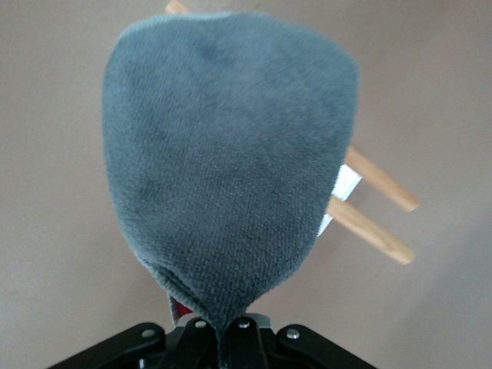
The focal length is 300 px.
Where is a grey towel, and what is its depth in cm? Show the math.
Pixel: (229, 107)
Opposite edges: (103, 125), (327, 202)
Size in pixels = √((327 − 103)² + (202 − 125)²) = 237 px
Physical size ≈ 11.1 cm
Depth = focal length × physical size / size in pixels = 300 × 11.1 / 237 = 14.1 cm
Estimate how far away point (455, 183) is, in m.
0.382
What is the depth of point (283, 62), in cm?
16.1
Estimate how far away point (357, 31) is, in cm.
31.0
